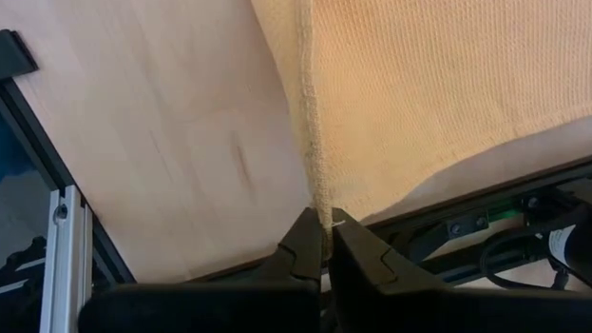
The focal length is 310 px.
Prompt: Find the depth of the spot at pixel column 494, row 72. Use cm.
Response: 21.4 centimeters

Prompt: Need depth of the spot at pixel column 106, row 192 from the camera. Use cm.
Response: 23.5 centimeters

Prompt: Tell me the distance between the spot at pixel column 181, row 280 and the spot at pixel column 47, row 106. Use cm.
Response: 16.7 centimeters

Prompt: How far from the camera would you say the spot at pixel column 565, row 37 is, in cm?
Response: 20.9 centimeters

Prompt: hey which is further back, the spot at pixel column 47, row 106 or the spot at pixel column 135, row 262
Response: The spot at pixel column 135, row 262

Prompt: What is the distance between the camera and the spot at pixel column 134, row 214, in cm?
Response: 24.2 centimeters

